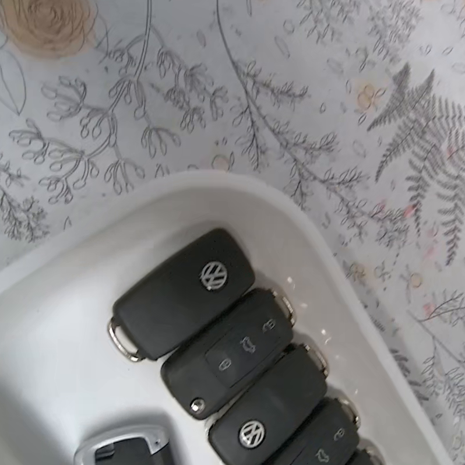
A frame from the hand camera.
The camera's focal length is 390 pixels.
(1) How long is the car key at 204,278?
Solution: I'd put the car key at 204,278 at 7.1 centimeters.
(2) Need depth of the car key at 204,278 from the camera.
Solution: Around 18.2 centimeters.
(3) Would you say the car key at 204,278 is wider than 2 centimeters?
Solution: Yep.
